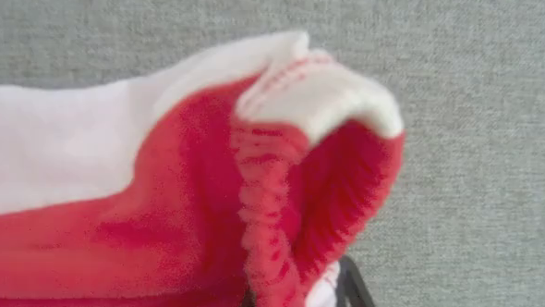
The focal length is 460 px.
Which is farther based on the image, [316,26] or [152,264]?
[316,26]

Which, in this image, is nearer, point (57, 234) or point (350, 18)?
point (57, 234)

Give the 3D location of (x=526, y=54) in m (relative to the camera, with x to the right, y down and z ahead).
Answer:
(0.071, -0.027, 0.129)

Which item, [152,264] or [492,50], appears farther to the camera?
[492,50]

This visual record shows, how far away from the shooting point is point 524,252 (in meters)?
0.124

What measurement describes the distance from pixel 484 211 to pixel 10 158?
0.118 meters

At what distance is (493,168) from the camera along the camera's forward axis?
0.124 m

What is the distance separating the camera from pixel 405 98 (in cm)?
12.3

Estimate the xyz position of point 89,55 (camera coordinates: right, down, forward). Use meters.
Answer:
(-0.044, -0.023, 0.116)

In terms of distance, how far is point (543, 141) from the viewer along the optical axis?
0.127 meters

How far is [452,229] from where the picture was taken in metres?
0.122

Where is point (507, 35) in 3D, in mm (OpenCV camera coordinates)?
(65, -32, 128)

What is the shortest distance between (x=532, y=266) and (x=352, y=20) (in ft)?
0.277

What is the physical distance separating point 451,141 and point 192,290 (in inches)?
3.07

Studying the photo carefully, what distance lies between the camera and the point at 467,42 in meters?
0.127

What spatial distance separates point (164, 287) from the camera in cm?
9.8

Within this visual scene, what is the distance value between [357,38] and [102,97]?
0.064 metres

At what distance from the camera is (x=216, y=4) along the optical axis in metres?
0.120

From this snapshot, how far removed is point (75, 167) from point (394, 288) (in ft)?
0.277

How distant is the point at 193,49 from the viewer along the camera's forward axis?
0.118 meters
